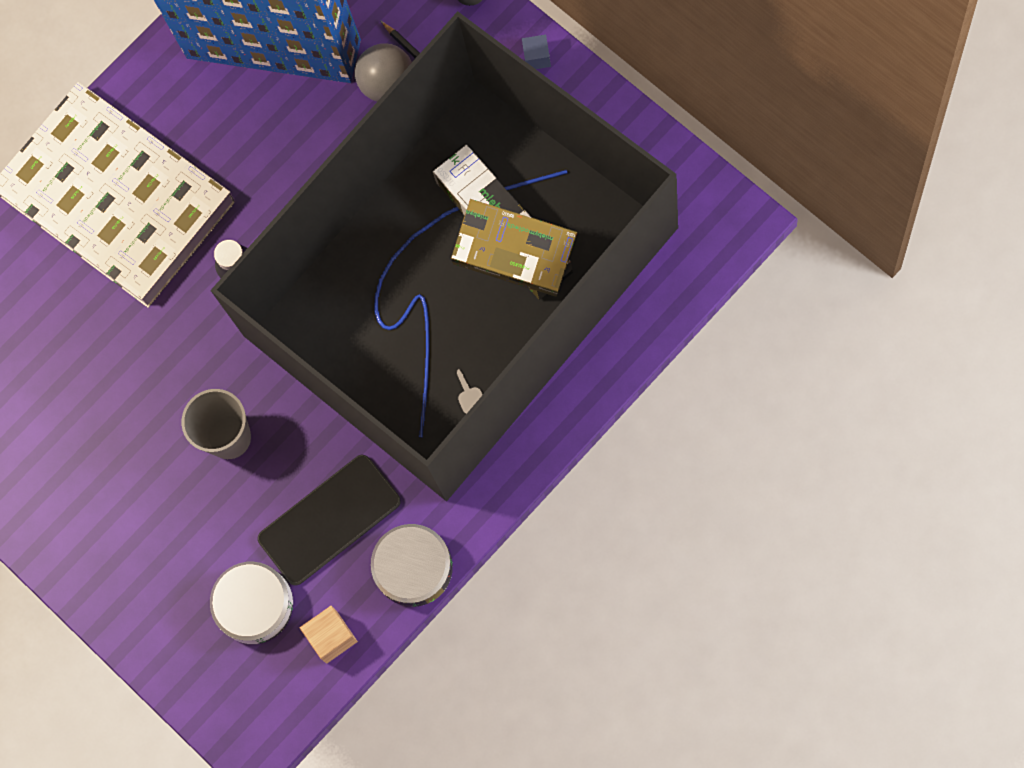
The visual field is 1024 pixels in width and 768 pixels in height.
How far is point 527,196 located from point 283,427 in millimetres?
376

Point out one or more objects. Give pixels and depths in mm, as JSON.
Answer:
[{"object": "box", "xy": [513, 247], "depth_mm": 2259}, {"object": "key", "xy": [467, 394], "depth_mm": 2352}]

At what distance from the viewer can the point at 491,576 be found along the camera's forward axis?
3.094 metres

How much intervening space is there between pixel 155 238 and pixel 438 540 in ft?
1.563

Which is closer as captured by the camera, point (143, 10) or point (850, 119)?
point (850, 119)

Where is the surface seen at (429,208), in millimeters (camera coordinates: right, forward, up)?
(-93, 2416, 198)

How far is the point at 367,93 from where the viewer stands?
7.935 feet

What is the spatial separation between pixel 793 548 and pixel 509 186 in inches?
35.32

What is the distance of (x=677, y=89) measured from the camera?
3204 mm

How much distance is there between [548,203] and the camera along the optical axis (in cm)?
240.5

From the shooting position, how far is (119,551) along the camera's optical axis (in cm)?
234.5

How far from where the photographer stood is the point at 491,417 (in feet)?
7.381

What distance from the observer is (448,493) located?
2.311 meters

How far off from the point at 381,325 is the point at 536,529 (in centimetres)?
79.7

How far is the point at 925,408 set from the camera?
3.104 meters

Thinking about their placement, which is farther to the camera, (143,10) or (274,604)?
(143,10)

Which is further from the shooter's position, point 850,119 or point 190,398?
point 850,119

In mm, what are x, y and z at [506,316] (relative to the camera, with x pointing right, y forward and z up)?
(-6, 2375, 75)
